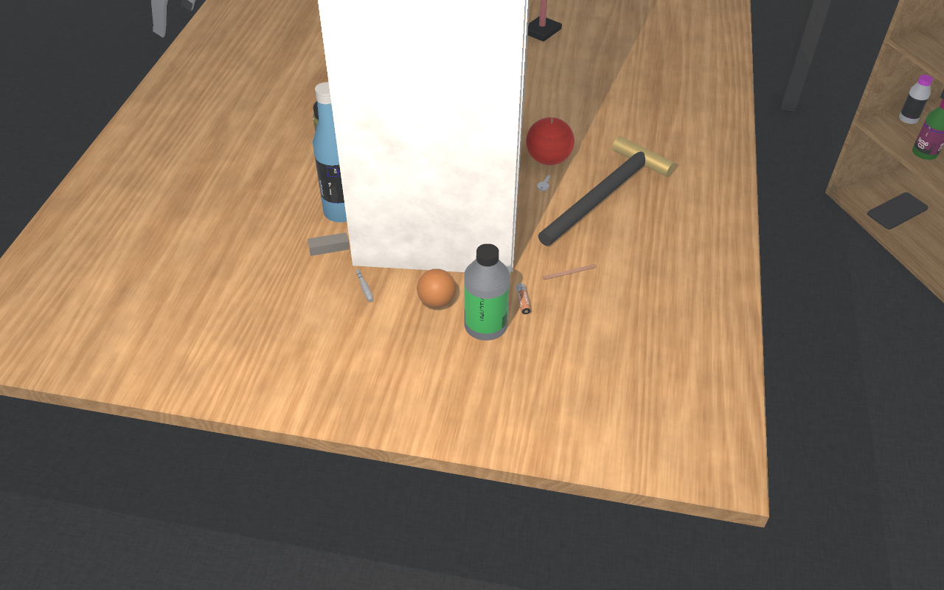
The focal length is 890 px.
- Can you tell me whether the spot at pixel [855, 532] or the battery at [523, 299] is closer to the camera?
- The battery at [523, 299].
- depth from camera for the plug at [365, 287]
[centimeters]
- 130 cm.
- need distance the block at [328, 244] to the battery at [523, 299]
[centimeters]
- 31 cm.
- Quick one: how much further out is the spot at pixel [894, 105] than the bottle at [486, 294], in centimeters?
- 107 cm.
